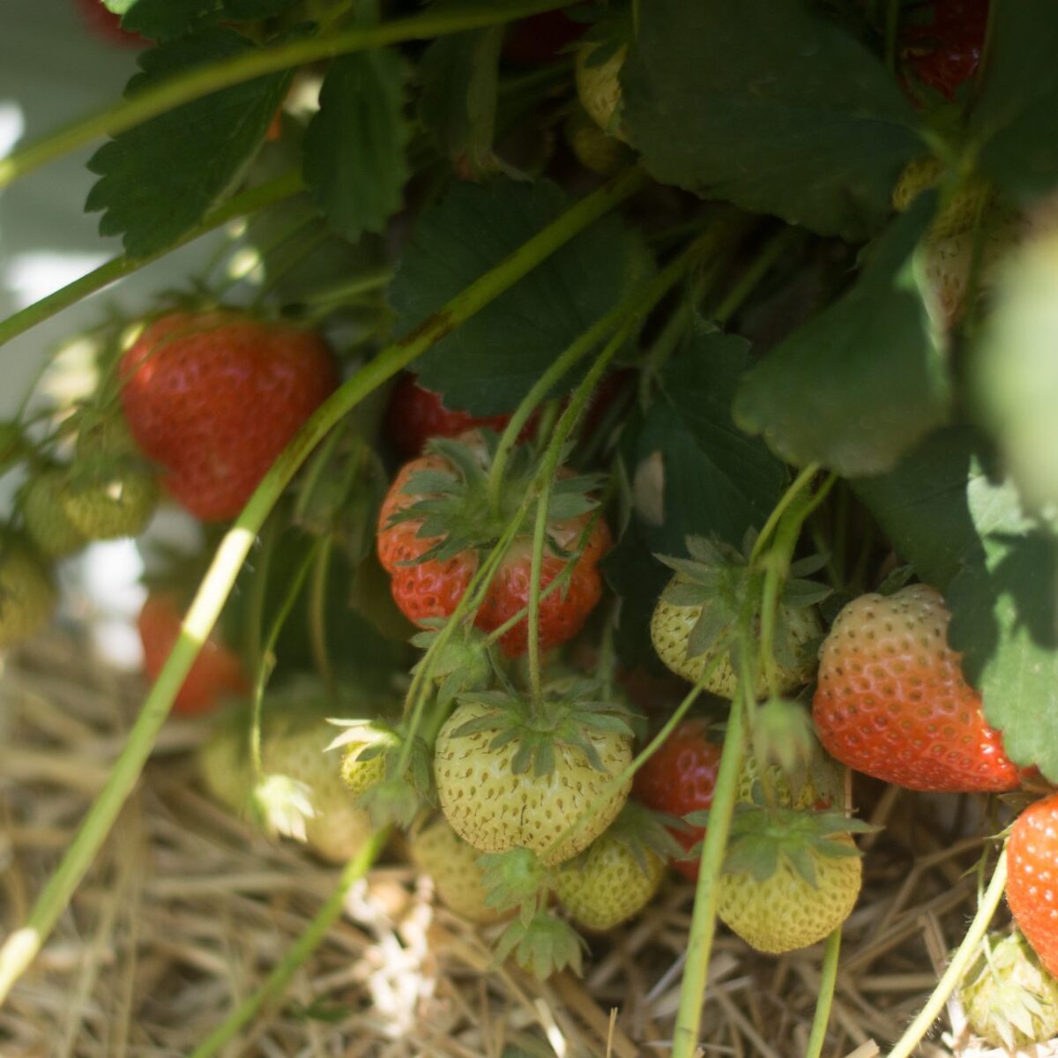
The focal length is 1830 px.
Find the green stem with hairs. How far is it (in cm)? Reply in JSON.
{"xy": [547, 485], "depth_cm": 28.8}
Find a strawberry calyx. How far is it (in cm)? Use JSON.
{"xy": [472, 503], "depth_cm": 30.5}
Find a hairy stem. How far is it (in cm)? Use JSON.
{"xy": [582, 350], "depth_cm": 31.1}
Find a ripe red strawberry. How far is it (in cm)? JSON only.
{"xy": [476, 528], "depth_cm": 30.4}
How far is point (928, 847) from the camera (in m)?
0.359
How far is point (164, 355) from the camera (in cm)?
36.9
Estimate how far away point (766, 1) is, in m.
0.280
